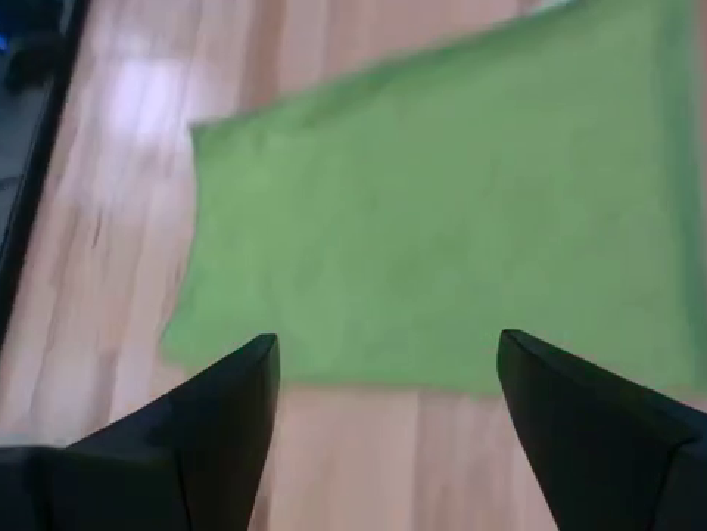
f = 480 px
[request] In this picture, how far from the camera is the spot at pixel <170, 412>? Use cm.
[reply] roughly 6.7 cm
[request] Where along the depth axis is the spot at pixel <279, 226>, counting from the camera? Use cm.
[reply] roughly 32.1 cm
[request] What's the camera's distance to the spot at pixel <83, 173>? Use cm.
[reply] roughly 49.9 cm
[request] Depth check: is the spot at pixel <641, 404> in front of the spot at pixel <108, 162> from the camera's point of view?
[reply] yes
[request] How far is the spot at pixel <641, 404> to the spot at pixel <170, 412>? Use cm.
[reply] roughly 6.8 cm
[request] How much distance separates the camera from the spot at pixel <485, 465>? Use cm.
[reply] roughly 21.4 cm
